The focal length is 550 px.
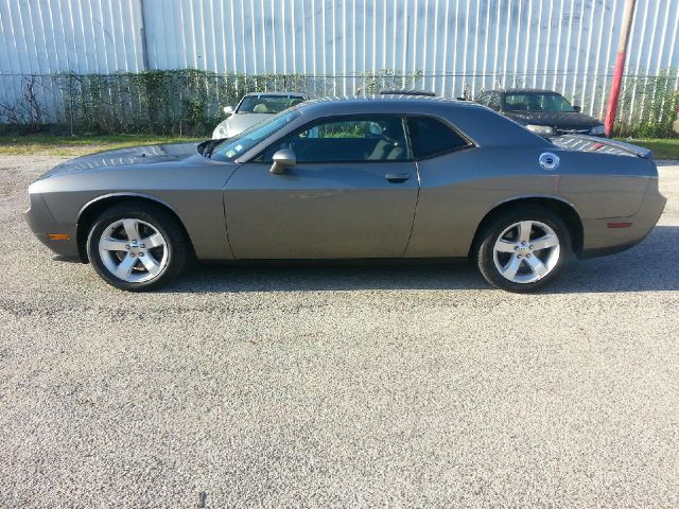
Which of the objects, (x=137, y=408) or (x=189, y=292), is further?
(x=189, y=292)

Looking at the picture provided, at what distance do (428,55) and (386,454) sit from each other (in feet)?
51.0

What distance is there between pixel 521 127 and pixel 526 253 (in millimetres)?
994

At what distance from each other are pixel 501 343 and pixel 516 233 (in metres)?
1.13

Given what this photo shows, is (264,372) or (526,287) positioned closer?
(264,372)

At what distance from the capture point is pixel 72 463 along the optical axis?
2.42 meters

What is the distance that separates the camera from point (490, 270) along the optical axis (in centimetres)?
428

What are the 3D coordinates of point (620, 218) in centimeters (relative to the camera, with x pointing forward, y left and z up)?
(425, -218, 28)

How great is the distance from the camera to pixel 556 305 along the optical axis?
4109 mm

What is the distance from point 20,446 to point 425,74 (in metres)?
15.7

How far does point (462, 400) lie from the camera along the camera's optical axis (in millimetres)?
2906

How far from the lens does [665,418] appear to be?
2768 mm

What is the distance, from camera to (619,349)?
11.3ft

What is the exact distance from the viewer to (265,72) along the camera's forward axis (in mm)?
16328

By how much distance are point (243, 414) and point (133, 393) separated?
2.13ft

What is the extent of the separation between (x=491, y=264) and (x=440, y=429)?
1.91m

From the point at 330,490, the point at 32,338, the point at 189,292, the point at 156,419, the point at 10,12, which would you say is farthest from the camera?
the point at 10,12

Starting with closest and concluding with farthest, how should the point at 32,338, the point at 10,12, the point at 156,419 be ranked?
the point at 156,419 < the point at 32,338 < the point at 10,12

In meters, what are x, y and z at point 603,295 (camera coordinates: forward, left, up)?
(4.32, -2.08, -0.32)

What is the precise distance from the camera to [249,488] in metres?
2.29

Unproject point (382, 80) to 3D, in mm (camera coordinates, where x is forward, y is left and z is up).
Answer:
(16297, -1280, 5201)

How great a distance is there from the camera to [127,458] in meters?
2.46
